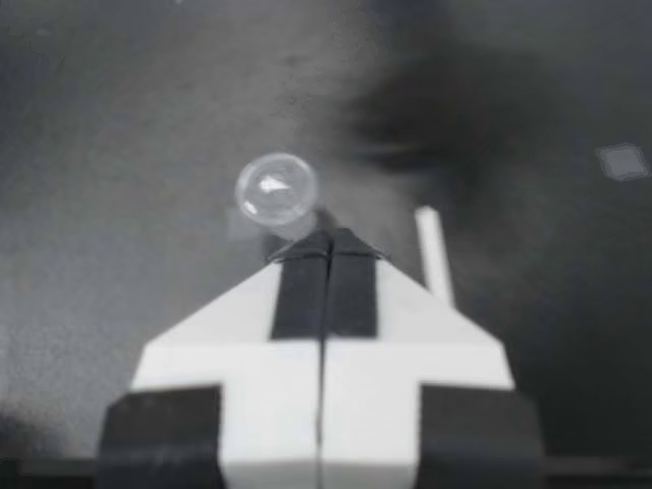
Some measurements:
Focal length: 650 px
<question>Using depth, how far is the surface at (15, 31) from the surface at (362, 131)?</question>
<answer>They're about 31.1 centimeters apart.</answer>
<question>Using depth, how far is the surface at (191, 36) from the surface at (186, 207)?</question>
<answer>They're about 14.8 centimeters apart.</answer>
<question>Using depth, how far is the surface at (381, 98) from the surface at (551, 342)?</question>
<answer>They're about 18.4 centimeters apart.</answer>
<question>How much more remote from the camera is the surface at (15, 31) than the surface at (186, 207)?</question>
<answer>Depth difference is 11.7 centimeters.</answer>
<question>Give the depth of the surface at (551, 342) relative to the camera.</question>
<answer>Estimated at 31.8 centimeters.</answer>
